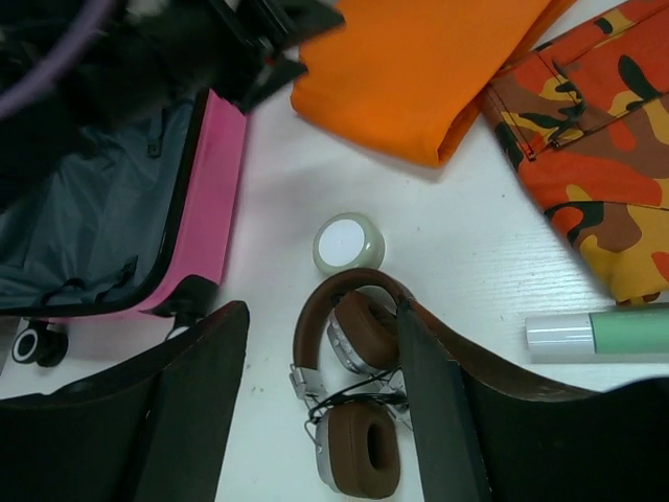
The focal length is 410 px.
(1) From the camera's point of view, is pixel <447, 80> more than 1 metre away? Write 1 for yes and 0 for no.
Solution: 0
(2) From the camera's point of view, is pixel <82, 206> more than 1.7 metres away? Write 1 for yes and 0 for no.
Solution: 0
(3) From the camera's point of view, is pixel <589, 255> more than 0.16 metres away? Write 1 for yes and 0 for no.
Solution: 1
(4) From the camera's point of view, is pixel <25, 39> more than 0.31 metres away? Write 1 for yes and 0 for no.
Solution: 0
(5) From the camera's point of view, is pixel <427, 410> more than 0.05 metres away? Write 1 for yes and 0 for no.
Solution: 1
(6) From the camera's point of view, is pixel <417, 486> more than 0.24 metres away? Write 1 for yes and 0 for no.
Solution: 1
